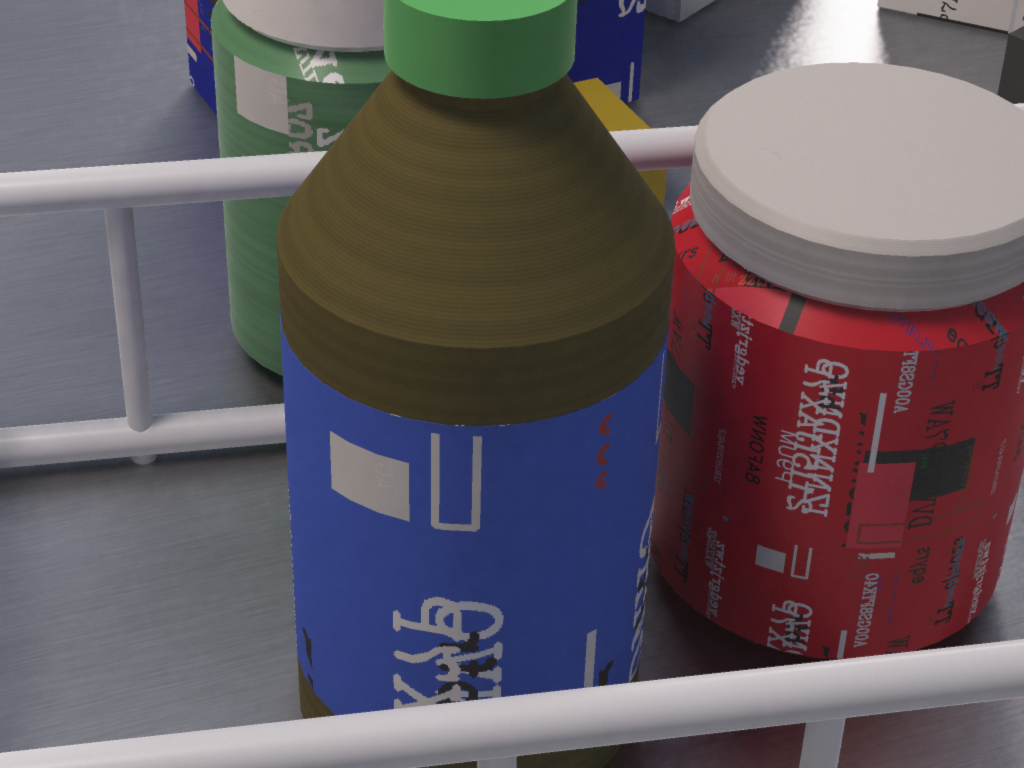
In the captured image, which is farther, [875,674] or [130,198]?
[130,198]

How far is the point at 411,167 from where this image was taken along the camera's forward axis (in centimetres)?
32.0

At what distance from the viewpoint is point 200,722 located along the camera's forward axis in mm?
400

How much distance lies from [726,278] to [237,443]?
0.135 metres

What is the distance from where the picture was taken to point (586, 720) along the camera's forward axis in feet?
0.992

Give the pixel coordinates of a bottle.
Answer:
[472,378]

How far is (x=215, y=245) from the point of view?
1.755 feet

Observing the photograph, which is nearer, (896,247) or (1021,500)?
(896,247)

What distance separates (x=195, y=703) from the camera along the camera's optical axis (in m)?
0.404

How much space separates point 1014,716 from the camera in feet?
1.335

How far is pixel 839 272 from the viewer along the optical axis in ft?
1.184

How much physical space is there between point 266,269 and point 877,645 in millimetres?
159

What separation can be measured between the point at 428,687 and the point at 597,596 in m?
0.034

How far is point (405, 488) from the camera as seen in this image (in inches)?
13.32

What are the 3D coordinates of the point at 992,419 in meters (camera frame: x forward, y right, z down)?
(0.383, 0.089, 0.007)

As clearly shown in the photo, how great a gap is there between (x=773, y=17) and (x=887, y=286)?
0.994 feet

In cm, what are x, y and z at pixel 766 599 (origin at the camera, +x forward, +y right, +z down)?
(40.6, 5.0, 4.2)

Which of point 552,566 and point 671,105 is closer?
point 552,566
